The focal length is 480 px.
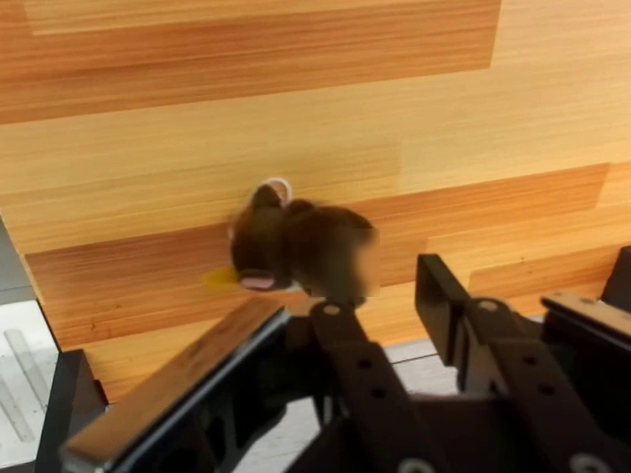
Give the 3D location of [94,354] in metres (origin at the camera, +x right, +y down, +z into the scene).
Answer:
(-0.118, 0.063, 0.255)

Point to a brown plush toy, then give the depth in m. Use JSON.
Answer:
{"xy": [261, 246], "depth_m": 0.202}

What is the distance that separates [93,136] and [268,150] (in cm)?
7.2

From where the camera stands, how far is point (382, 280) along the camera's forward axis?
0.898 feet

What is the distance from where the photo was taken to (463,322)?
12.8cm

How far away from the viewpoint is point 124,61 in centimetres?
18.3

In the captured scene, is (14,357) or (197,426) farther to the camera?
(14,357)

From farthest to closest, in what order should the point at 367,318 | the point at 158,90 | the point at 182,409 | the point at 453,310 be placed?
the point at 367,318, the point at 158,90, the point at 453,310, the point at 182,409

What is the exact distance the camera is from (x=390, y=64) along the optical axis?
8.18 inches

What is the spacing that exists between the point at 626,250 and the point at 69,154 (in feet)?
1.04

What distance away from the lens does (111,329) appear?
24.9 centimetres

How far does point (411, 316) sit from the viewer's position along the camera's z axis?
0.29 metres

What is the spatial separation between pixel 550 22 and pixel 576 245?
0.458 ft

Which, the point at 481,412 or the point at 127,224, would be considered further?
the point at 127,224

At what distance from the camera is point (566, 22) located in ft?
0.71

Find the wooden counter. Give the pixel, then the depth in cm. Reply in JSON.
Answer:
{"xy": [185, 158], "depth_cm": 20.9}

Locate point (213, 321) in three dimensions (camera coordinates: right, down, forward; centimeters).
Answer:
(-5.5, 4.6, 26.2)

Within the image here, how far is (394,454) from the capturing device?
71 mm

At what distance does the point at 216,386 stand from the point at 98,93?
0.14m
